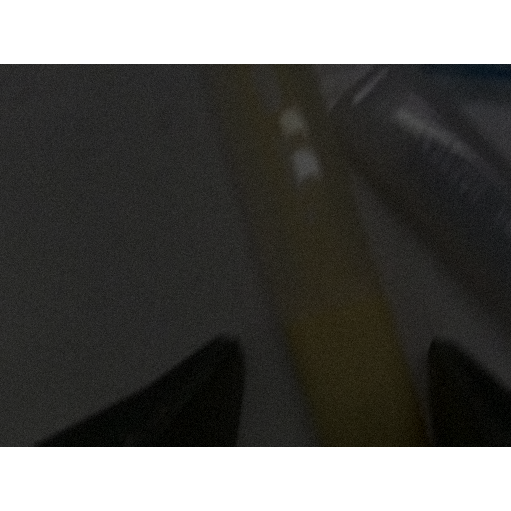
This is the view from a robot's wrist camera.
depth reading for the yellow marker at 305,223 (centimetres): 14.2
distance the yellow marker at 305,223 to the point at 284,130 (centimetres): 2.1
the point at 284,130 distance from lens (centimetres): 14.6
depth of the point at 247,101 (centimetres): 14.9
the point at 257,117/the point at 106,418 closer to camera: point at 106,418
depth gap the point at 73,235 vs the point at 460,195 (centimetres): 2.7
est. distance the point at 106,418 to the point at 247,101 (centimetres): 7.9
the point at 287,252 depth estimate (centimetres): 14.3
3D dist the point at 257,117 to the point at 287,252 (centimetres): 3.1
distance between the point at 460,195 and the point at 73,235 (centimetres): 9.2
